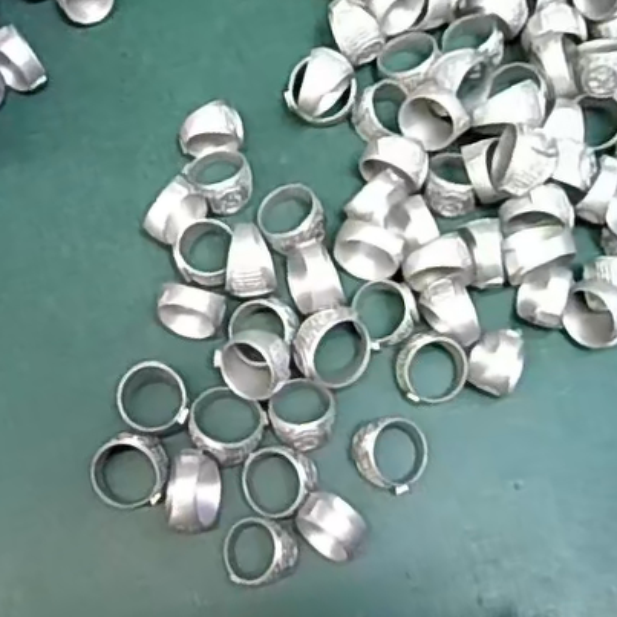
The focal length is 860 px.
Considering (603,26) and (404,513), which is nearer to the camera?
(404,513)

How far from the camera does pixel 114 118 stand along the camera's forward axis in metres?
0.35

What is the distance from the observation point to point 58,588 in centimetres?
30.3

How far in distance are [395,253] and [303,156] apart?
63mm

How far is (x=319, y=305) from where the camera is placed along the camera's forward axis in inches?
12.41

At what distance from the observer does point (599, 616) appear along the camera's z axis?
0.30m

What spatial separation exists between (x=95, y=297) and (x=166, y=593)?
11.4cm

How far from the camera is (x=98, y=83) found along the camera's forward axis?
1.173 ft

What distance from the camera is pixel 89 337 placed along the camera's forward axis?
32.9 centimetres

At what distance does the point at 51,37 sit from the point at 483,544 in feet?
0.88

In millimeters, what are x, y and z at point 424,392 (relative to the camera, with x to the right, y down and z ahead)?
(44, 32, 325)

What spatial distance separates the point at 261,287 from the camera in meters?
0.32

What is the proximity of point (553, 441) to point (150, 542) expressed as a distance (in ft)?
0.50

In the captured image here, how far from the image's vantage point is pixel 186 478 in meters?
0.29

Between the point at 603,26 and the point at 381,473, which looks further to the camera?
the point at 603,26

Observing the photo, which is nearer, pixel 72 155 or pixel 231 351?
pixel 231 351

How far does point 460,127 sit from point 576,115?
4.4 cm

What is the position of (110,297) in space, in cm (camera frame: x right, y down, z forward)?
(-7.7, -0.4, 33.4)

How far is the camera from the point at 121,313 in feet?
1.09

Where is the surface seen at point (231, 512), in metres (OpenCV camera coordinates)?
(-0.027, 0.073, 0.308)

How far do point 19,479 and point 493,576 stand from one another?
17.4 centimetres
